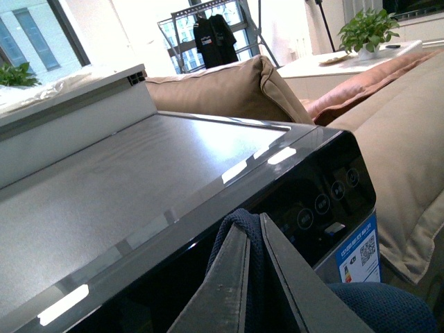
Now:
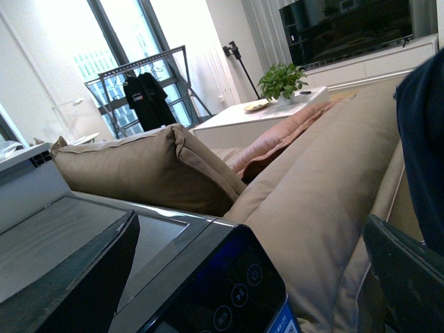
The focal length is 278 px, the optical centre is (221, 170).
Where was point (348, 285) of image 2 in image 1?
[426, 225]
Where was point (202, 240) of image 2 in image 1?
[307, 141]
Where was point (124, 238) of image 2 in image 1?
on the gripper
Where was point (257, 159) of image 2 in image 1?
[331, 108]
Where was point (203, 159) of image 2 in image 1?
[284, 94]
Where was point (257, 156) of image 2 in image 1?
[332, 105]
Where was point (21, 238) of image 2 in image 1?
[123, 141]
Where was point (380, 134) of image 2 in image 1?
out of view
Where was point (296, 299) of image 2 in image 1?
hidden
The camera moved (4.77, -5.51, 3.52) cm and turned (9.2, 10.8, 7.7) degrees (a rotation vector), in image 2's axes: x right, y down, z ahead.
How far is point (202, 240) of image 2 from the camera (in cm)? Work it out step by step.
In image 1: (307, 141)
Lens distortion: small
Without the rotation = (307, 141) rotated by (-9.2, -10.8, -7.7) degrees = (250, 179)
Shift in y = 179 - 240 = -61 px
Pixels from centre = 179 - 170 = 9 px
Depth = (focal length · move down - pixels from centre · move ahead) / shift = (278 · (-5.51) - 9 · 3.52) / (-61) = (-1531.78 - 31.68) / (-61) = -1563.46 / (-61) = 25.6 cm
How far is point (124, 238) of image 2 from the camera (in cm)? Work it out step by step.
In image 1: it moves with the camera, so can't triangulate
Estimated depth ≈ 8.6 cm
